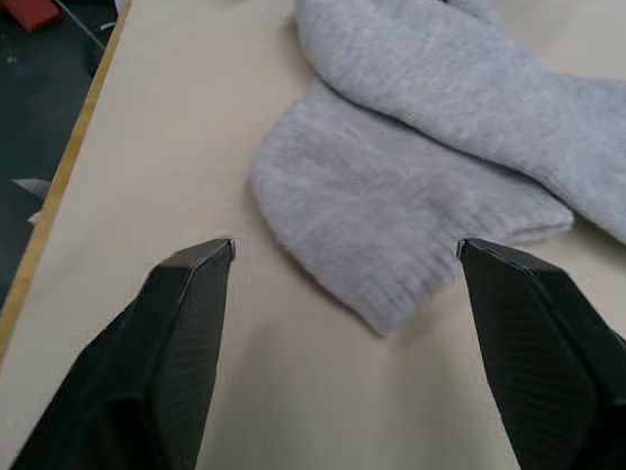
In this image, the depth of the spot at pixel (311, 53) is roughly 0.17 m.
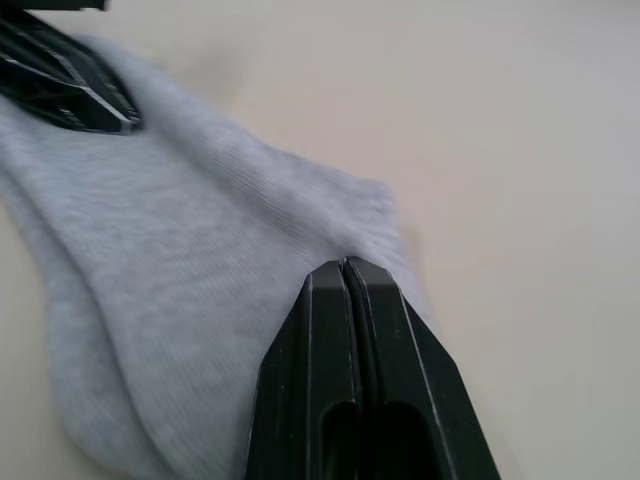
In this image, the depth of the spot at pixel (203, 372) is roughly 0.08 m.
